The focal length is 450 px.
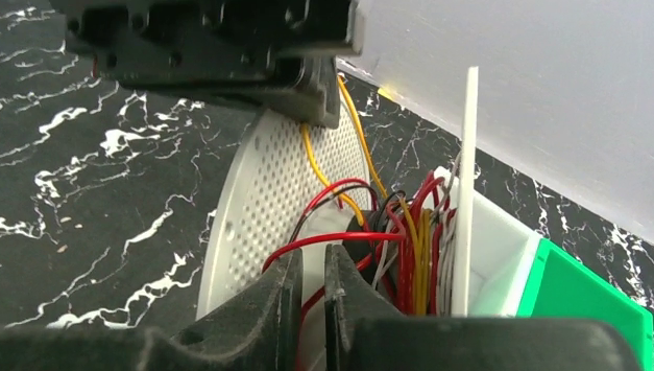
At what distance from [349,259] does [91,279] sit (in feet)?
0.90

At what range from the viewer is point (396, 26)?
25.97 inches

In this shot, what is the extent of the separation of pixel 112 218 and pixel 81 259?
0.04m

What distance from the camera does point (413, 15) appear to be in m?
0.64

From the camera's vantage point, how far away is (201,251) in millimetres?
381

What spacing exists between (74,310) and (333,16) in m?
0.30

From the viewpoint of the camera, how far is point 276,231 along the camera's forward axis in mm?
158

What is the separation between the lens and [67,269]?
1.084ft

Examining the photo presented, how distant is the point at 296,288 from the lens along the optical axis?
0.428 ft

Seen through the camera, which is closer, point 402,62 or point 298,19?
point 298,19

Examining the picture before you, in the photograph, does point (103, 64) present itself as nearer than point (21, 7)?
Yes

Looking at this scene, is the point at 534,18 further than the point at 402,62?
No

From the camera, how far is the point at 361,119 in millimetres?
615

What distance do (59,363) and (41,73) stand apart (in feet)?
1.72

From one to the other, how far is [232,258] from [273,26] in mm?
72

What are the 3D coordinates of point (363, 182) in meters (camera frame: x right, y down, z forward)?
(0.016, -0.001, 0.199)

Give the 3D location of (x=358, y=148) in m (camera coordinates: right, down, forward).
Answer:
(0.015, -0.017, 0.212)

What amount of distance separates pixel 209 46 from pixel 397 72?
620mm

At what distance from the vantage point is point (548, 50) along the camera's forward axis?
605 millimetres

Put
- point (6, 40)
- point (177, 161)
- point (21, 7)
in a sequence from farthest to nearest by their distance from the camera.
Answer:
point (21, 7) > point (6, 40) > point (177, 161)

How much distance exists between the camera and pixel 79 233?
354mm

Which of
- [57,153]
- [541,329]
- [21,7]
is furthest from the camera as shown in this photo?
[21,7]

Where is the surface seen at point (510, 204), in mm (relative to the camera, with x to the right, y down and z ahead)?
(248, 25, 603)
